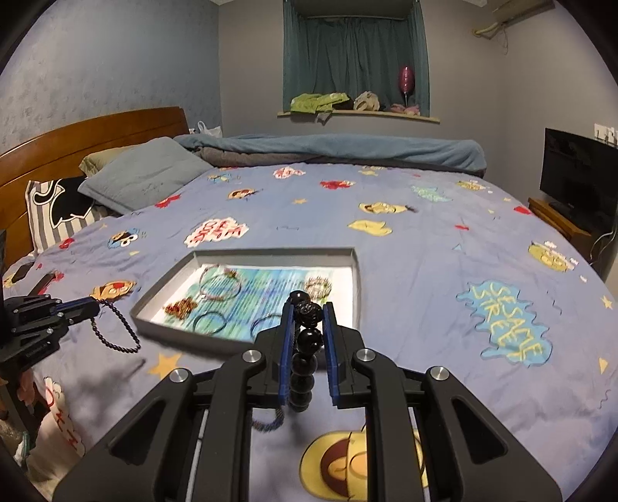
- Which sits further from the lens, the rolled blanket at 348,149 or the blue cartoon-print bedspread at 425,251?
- the rolled blanket
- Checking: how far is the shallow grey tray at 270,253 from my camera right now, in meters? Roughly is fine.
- approximately 0.39 meters
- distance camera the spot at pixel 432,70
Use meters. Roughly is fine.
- approximately 1.54 meters
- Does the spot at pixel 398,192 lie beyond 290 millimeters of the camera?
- yes
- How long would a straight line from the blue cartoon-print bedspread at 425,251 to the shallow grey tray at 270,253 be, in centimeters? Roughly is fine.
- approximately 28 centimeters
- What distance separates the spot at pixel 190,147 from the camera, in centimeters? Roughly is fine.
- approximately 130 centimeters
